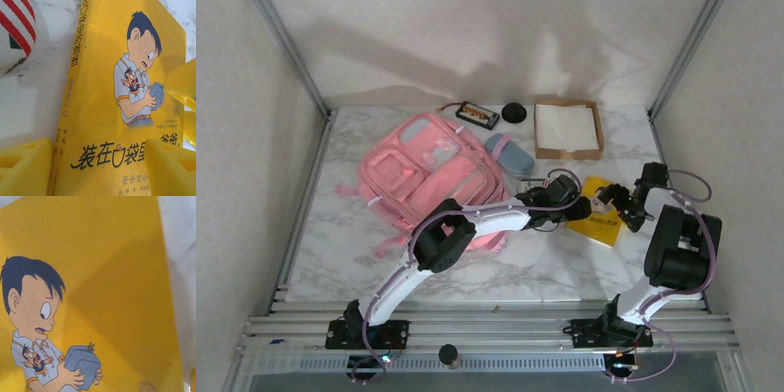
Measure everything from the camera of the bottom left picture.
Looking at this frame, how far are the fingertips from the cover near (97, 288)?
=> about 0.048 metres
